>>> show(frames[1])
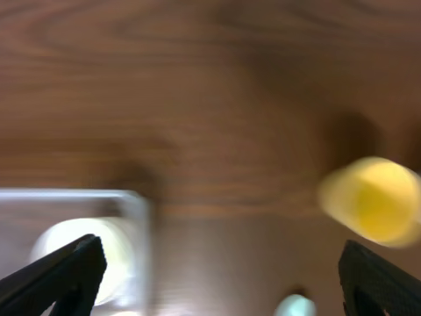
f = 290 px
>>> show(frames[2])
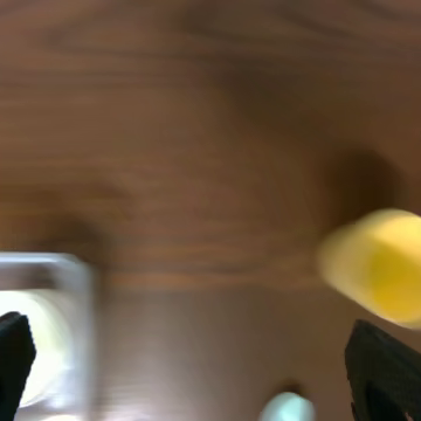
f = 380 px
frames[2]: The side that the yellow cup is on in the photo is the right.
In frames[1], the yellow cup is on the right.
